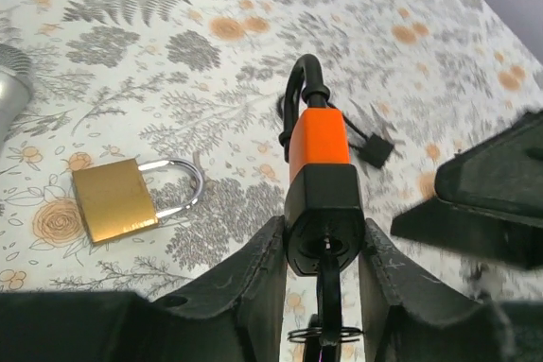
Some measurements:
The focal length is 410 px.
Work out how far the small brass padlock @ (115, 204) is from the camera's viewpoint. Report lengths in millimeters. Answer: It's about 325mm away.
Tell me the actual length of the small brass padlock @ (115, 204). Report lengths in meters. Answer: Roughly 0.100m at its longest.
